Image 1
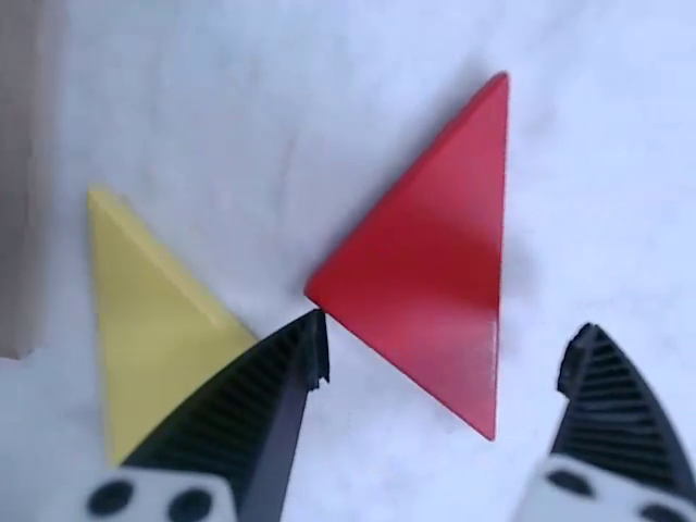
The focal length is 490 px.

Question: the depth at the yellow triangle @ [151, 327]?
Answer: Around 12.6 cm

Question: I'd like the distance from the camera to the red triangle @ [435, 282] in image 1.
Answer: Around 12.0 cm

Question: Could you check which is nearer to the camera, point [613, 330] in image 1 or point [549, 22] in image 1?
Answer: Point [549, 22] in image 1

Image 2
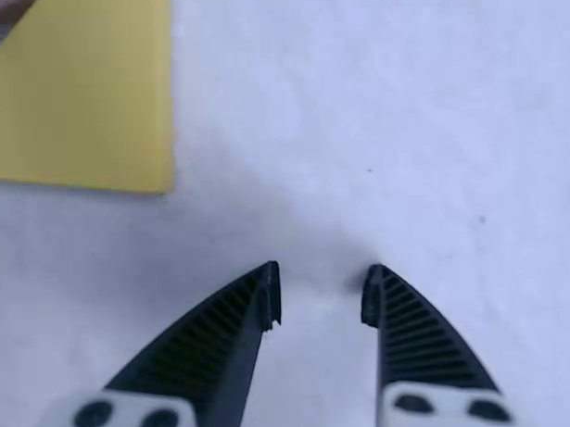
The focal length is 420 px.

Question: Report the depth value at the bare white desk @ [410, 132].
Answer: Around 12.6 cm

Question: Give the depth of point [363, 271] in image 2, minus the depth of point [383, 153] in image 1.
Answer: 2.5 cm

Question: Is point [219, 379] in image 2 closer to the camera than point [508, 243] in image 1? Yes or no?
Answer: Yes

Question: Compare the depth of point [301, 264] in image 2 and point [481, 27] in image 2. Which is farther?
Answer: Point [301, 264] in image 2

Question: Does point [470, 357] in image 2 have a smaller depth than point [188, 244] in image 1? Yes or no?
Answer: Yes

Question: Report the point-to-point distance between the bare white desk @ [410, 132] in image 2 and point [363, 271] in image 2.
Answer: Around 4.9 cm

